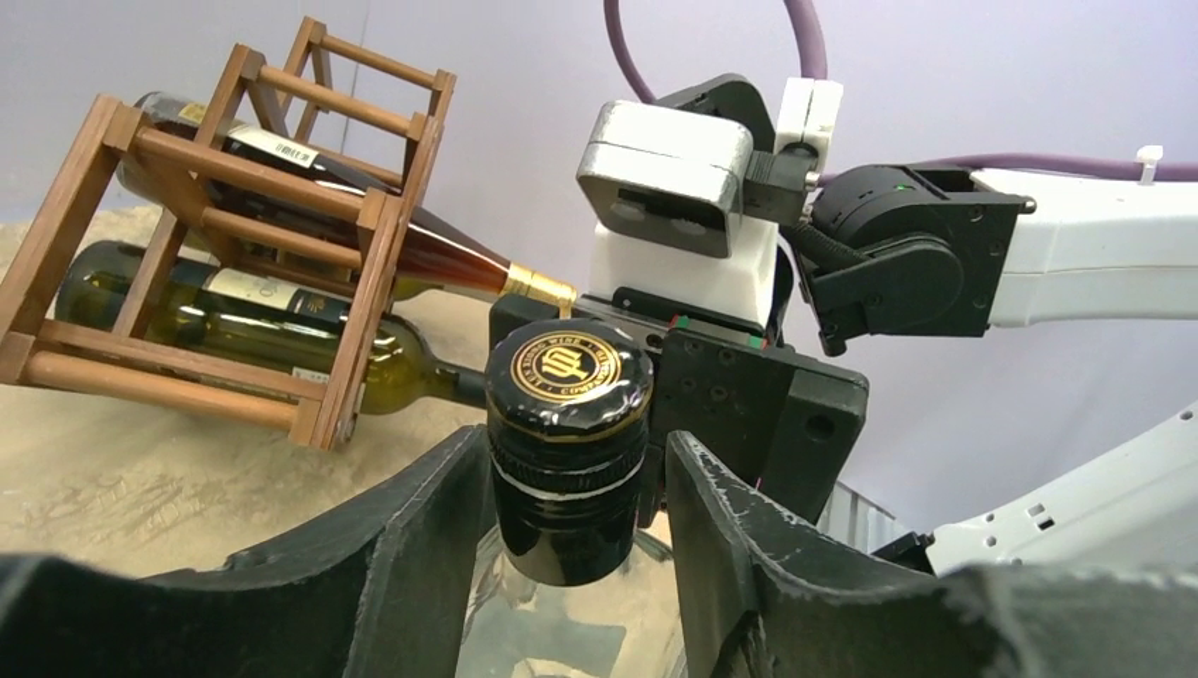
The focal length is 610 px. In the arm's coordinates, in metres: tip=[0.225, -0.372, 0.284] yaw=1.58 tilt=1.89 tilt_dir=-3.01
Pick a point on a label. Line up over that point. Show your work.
Label: at (567, 363)
Going straight down, the gripper lands: below the image
Error right in the image: about -0.013 m
Error up in the image: about -0.028 m, after correcting for the viewing angle (in raw pixels, the point is above the landing spot)
Image right, in the arm's axes = (cos(yaw), sin(yaw)) = (cos(1.58), sin(1.58)) = (-0.009, 1.000)
Image up, in the arm's axes = (-sin(yaw), cos(yaw)) = (-1.000, -0.009)
Move = error right * image right + error up * image up = -0.013 * (-0.009, 1.000) + (-0.028) * (-1.000, -0.009) = (0.028, -0.013) m
New position = tip + move = (0.225, -0.372) + (0.028, -0.013) = (0.253, -0.385) m
Distance to move = sqrt(0.028^2 + (-0.013)^2) = 0.031 m
Lined up already (within 0.02 m)? 0.031 >= 0.02, so no
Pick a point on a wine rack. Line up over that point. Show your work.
Wine rack: at (64, 356)
Going straight down, the gripper lands: below the image
Error right in the image: about -0.186 m
Error up in the image: about 0.092 m
Image right, in the arm's axes = (cos(yaw), sin(yaw)) = (cos(1.58), sin(1.58)) = (-0.009, 1.000)
Image up, in the arm's axes = (-sin(yaw), cos(yaw)) = (-1.000, -0.009)
Move = error right * image right + error up * image up = -0.186 * (-0.009, 1.000) + 0.092 * (-1.000, -0.009) = (-0.090, -0.187) m
New position = tip + move = (0.225, -0.372) + (-0.090, -0.187) = (0.135, -0.559) m
Distance to move = sqrt((-0.090)^2 + (-0.187)^2) = 0.208 m
Lined up already (within 0.02 m)? 0.208 >= 0.02, so no
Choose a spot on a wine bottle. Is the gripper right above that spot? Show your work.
Wine bottle: at (447, 260)
Going straight down, the gripper lands: below the image
Error right in the image: about -0.079 m
Error up in the image: about 0.324 m
Image right, in the arm's axes = (cos(yaw), sin(yaw)) = (cos(1.58), sin(1.58)) = (-0.009, 1.000)
Image up, in the arm's axes = (-sin(yaw), cos(yaw)) = (-1.000, -0.009)
Move = error right * image right + error up * image up = -0.079 * (-0.009, 1.000) + 0.324 * (-1.000, -0.009) = (-0.323, -0.082) m
New position = tip + move = (0.225, -0.372) + (-0.323, -0.082) = (-0.098, -0.454) m
Distance to move = sqrt((-0.323)^2 + (-0.082)^2) = 0.333 m
Lined up (within 0.02 m)? 0.333 >= 0.02, so no
